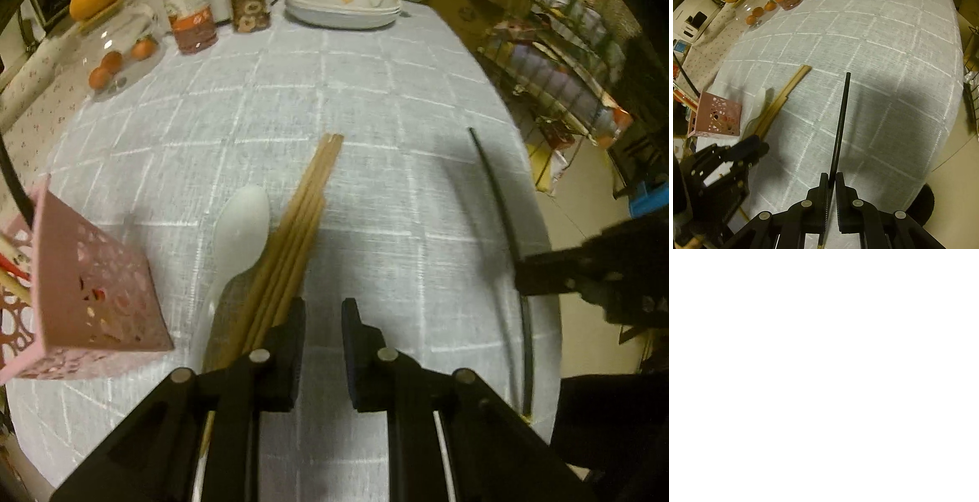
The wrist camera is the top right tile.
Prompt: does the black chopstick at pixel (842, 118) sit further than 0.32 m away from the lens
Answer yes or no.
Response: no

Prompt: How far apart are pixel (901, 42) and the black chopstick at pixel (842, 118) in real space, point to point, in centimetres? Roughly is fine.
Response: 15

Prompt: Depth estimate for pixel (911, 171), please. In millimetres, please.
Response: 121

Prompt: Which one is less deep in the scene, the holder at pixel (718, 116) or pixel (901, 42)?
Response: pixel (901, 42)

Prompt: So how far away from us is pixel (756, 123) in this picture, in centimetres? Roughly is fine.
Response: 21

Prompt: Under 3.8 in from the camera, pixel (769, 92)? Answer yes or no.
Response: no

